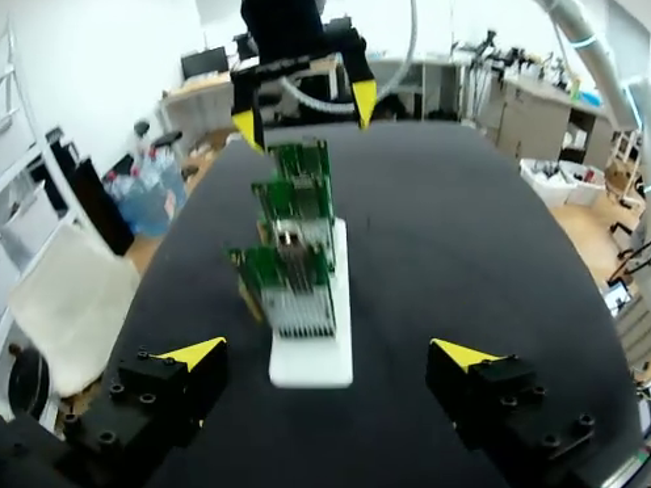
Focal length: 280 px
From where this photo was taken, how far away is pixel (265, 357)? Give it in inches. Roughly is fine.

Looks like 10 inches.

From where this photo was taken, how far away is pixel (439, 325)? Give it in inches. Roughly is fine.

Looks like 10 inches.

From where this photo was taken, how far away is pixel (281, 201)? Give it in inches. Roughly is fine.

Looks like 9 inches.

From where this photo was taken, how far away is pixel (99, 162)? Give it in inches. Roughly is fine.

Looks like 62 inches.

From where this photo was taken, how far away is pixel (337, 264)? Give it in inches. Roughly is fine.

Looks like 13 inches.

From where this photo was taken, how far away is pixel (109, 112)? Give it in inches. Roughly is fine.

Looks like 62 inches.

